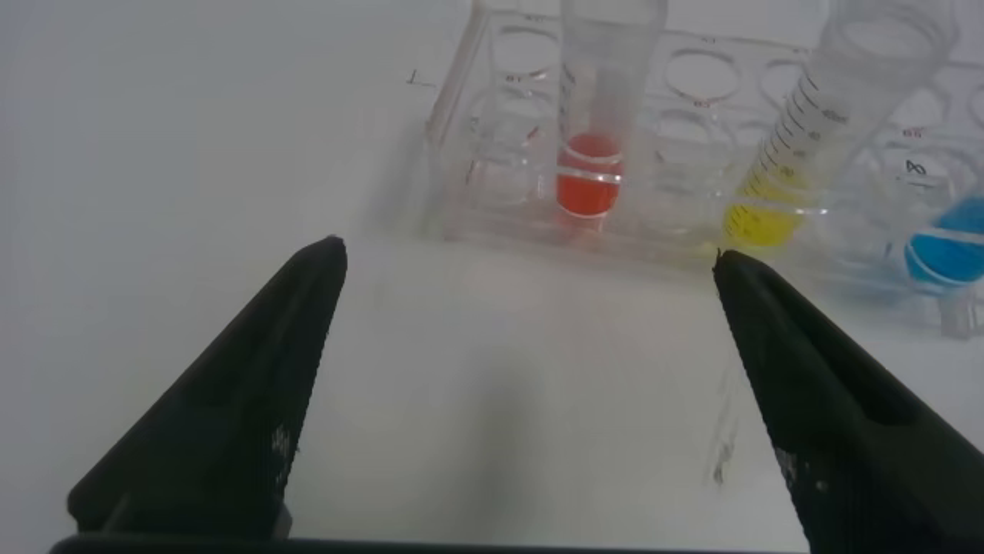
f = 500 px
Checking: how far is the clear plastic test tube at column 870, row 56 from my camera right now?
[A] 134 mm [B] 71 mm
[A] 134 mm
